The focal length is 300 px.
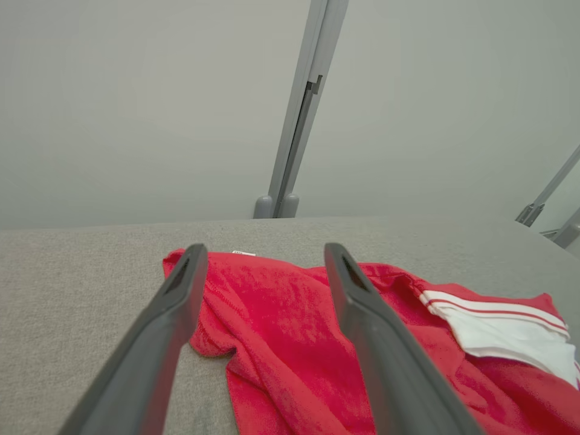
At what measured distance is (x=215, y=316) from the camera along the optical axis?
8.51 inches

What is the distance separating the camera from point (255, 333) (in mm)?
216

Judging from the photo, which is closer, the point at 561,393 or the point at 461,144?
the point at 561,393

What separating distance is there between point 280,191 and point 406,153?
0.330 m

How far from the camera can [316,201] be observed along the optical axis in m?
0.752

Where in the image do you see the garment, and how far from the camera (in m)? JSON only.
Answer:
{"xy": [296, 327], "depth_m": 0.213}

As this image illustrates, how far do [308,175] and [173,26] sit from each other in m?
0.387

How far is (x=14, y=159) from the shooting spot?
1.424 ft

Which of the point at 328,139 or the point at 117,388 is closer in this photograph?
the point at 117,388

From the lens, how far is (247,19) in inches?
18.01

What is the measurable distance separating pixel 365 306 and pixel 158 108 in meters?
0.509

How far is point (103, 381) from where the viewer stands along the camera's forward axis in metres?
0.055

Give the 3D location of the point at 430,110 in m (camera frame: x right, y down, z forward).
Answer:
(0.319, -0.245, 0.701)

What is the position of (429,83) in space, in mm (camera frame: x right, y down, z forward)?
(298, -287, 657)

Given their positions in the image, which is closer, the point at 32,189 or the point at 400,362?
the point at 400,362

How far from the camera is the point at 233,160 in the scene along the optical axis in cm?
58.7

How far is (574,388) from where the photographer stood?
0.212 metres

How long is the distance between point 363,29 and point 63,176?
1.911 feet
